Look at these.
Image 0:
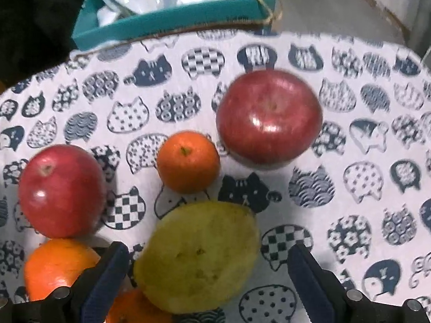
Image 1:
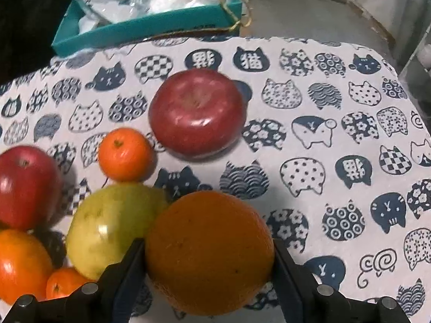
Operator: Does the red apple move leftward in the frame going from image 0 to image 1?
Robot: no
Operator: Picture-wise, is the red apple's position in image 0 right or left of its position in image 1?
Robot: left
